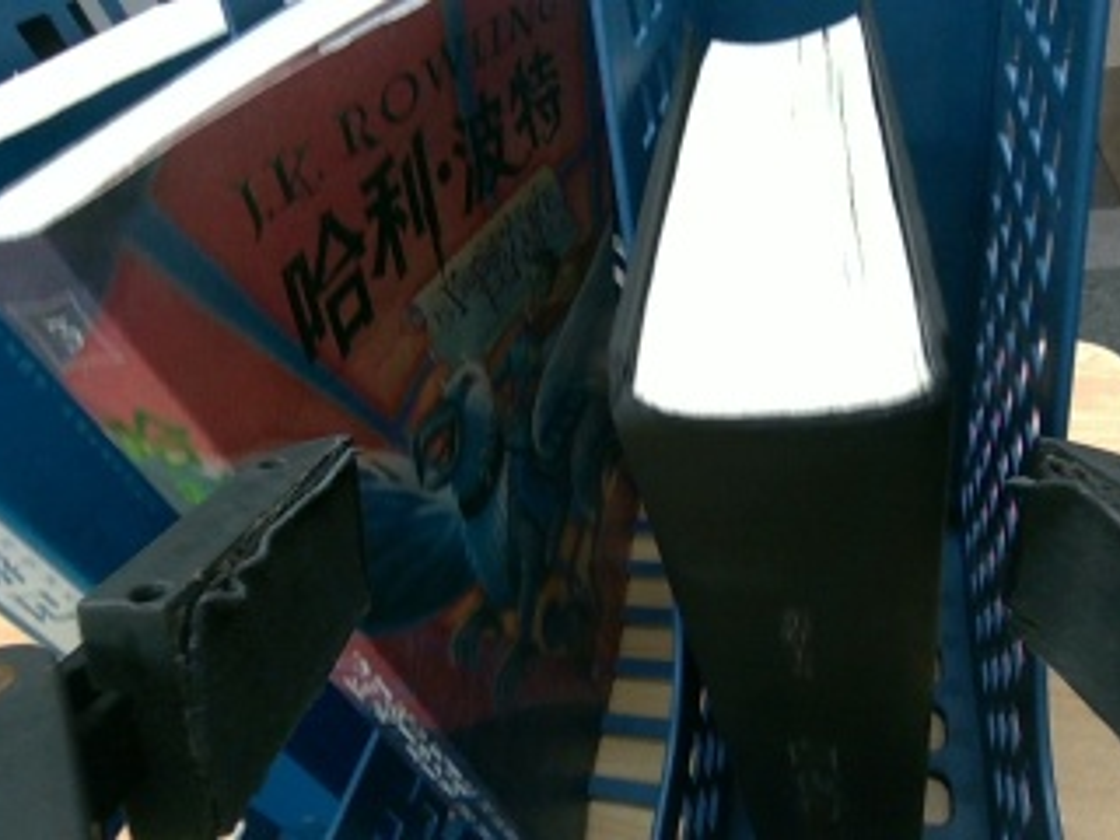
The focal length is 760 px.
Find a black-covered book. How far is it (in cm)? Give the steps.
Position in the image: (782, 376)
Endpoints: (621, 427), (946, 427)
Span in the image = 946 - 621 = 325 px
Physical span ≈ 3.6 cm
Distance from the camera = focal length · physical span / span in the image = 760 · 3.6 / 325 = 8.4 cm
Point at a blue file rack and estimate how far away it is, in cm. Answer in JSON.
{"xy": [992, 61], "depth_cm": 21.0}
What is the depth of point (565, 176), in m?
0.221
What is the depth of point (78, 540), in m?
0.149
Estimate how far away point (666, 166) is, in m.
0.138
